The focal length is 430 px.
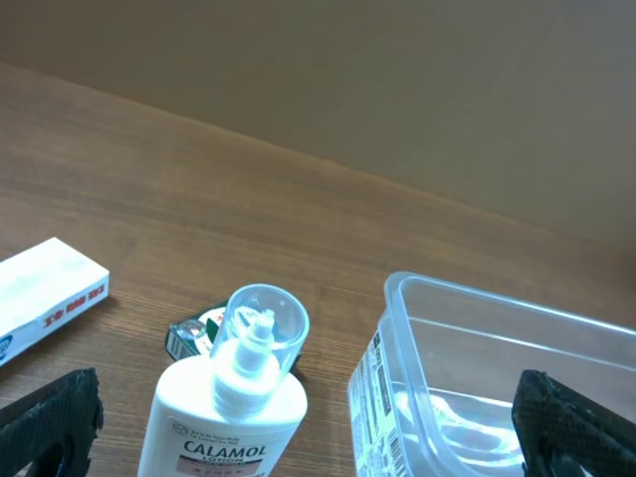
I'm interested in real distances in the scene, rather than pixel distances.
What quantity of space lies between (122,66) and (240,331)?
0.521 m

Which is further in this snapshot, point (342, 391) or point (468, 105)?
point (468, 105)

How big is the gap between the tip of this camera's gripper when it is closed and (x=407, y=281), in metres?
0.187

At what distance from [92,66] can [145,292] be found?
15.09 inches

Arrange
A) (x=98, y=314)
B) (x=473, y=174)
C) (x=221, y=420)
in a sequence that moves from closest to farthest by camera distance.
(x=221, y=420)
(x=98, y=314)
(x=473, y=174)

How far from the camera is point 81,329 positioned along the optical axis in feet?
0.906

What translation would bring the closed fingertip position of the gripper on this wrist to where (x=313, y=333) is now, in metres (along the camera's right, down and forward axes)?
(-0.001, 0.042, 0.249)

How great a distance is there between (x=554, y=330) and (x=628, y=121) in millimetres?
450

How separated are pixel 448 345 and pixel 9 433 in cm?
28.6

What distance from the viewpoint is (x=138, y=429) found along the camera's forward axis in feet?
0.781

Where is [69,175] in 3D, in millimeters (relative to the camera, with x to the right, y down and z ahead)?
(-234, -59, 399)

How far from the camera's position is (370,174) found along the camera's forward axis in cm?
63.7

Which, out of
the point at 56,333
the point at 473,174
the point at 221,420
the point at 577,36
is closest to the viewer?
the point at 221,420

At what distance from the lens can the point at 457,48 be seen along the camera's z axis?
1.768 ft

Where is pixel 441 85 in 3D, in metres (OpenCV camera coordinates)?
(0.162, -0.201, 0.566)

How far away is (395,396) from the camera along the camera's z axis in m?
0.222

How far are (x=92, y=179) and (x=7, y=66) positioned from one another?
26.7 centimetres

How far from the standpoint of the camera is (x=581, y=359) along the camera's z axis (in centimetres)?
32.1

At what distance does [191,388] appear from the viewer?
0.519 ft

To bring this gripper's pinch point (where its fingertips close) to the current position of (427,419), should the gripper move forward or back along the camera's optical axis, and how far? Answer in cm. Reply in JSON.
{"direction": "forward", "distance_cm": 9.7}

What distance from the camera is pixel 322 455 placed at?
0.263 meters

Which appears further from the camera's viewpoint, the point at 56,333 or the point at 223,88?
the point at 223,88

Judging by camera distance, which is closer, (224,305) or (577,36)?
(224,305)

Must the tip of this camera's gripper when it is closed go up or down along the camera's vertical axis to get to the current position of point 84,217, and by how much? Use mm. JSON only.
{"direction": "up", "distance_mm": 51}

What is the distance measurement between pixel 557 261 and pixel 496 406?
0.351m

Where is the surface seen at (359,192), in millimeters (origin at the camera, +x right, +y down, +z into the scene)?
(55, -61, 577)

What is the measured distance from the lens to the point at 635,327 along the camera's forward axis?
0.533 m
